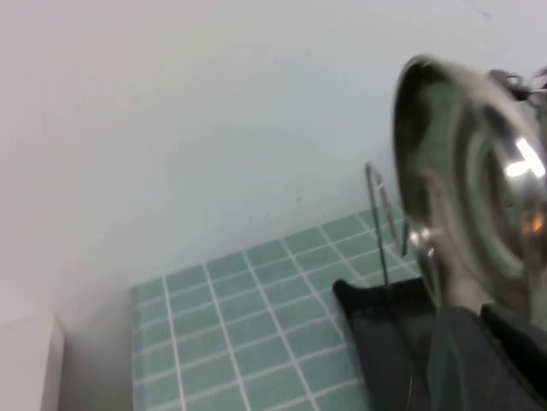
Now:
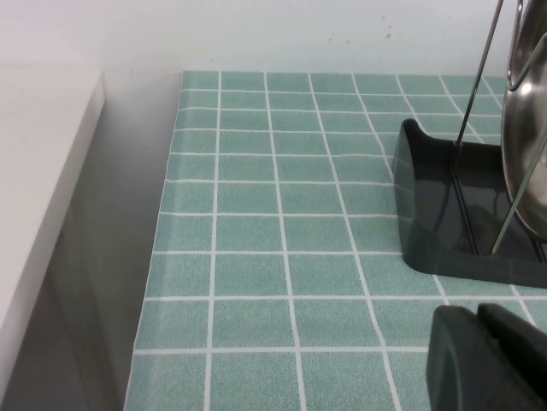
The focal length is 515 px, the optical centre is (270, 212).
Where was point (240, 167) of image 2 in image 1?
[203, 375]
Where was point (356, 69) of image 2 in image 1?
[284, 232]
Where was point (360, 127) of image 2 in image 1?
[301, 291]
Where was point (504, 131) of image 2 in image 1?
[419, 269]
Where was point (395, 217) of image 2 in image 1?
[355, 381]
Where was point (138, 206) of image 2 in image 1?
out of view
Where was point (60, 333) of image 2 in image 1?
out of view
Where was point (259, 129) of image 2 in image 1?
[211, 326]
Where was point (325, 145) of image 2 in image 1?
[275, 323]
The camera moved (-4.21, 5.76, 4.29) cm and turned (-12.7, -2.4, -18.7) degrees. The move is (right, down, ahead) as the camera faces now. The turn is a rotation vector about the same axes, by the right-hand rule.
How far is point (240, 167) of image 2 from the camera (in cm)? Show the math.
Same point in image 1: (203, 375)
Lens distortion: small
Without the rotation = (203, 375) rotated by (12.7, 2.4, 18.7) degrees = (198, 232)
Shift in y = 232 - 167 = 65 px
Pixels from centre = 232 - 212 = 20 px
Depth = (focal length · move down - pixels from centre · move ahead) / shift = (515 · 5.76 - 20 · 4.29) / 65 = (2966.4 - 85.8) / 65 = 2880.6 / 65 = 44.3 cm
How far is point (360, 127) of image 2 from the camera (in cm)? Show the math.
Same point in image 1: (301, 291)
Lens distortion: small
Without the rotation = (301, 291) rotated by (12.7, 2.4, 18.7) degrees = (314, 187)
Shift in y = 187 - 127 = 60 px
Pixels from centre = 187 - 212 = -25 px
Depth = (focal length · move down - pixels from centre · move ahead) / shift = (515 · 5.76 - (-25) · 4.29) / 60 = (2966.4 - (-107.25)) / 60 = 3073.65 / 60 = 51.2 cm
